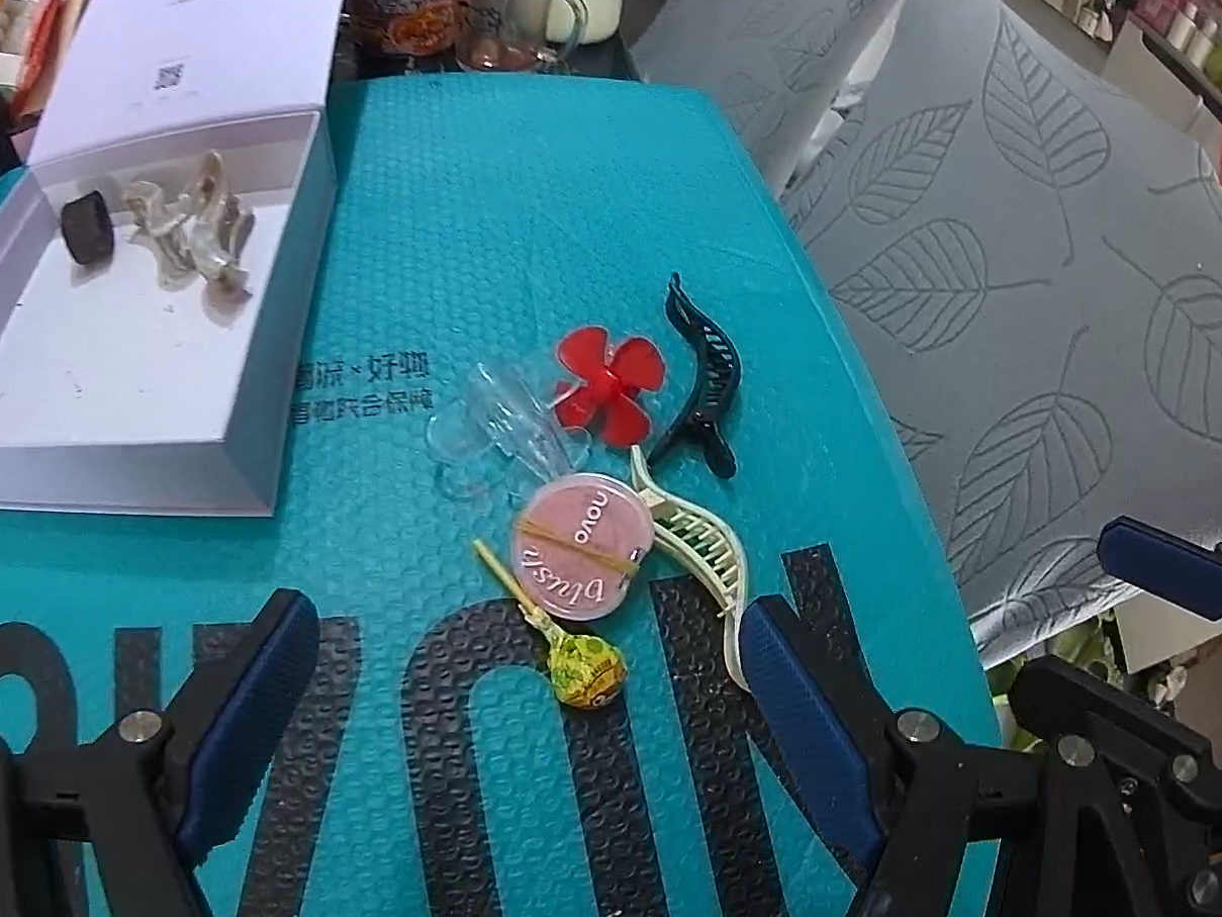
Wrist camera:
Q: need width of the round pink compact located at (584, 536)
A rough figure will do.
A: 5 cm
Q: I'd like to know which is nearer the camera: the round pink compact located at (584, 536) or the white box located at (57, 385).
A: The round pink compact
